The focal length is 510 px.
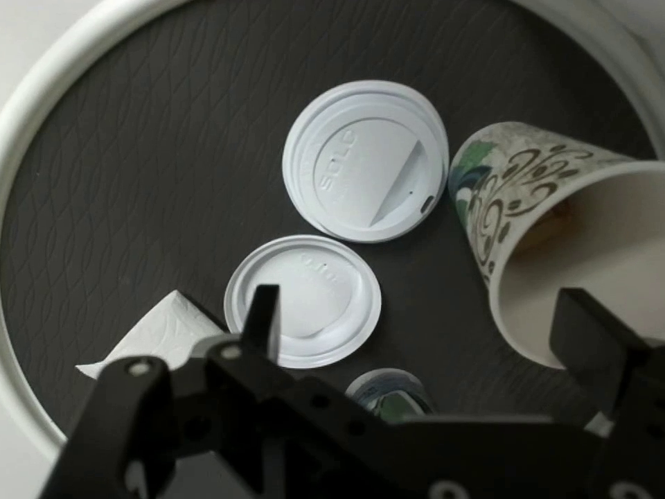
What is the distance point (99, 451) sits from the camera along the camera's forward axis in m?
0.084

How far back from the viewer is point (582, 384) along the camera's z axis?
14.4 cm

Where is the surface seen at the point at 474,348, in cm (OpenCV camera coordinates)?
(9.7, 6.8, 34.9)

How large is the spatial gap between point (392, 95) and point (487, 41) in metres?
0.054

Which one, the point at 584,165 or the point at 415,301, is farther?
the point at 415,301

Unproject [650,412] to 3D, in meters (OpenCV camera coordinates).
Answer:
(0.056, 0.029, 0.091)

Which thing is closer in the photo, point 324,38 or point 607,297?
point 607,297

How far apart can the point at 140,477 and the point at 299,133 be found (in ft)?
0.677

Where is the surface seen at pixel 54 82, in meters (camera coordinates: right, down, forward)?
(-0.137, -0.083, 0.247)

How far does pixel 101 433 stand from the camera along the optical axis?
0.088 meters

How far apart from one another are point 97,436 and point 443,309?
0.270 m

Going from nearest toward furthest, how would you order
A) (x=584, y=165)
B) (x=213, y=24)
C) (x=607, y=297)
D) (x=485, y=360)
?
(x=584, y=165) < (x=607, y=297) < (x=213, y=24) < (x=485, y=360)

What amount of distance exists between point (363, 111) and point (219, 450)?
187 millimetres

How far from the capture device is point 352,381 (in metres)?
0.352

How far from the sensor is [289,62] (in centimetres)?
25.6

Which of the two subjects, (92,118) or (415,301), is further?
(415,301)

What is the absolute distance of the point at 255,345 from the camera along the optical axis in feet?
0.401

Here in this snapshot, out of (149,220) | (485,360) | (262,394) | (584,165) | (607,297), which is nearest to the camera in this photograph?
(262,394)

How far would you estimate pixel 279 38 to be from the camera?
0.822ft

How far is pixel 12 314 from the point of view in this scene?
1.009 ft

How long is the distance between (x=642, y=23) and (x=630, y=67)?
34 millimetres

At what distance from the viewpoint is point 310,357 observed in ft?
1.083

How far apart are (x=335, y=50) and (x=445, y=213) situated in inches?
4.38
